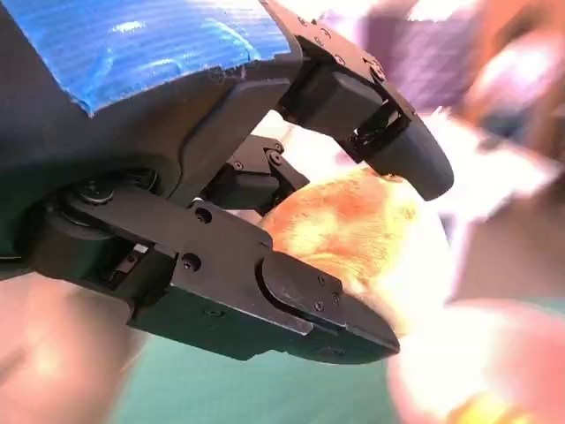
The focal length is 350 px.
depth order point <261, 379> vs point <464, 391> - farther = Point <261, 379>.
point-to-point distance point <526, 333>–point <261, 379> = 0.260 m.
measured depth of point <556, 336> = 0.318 m.
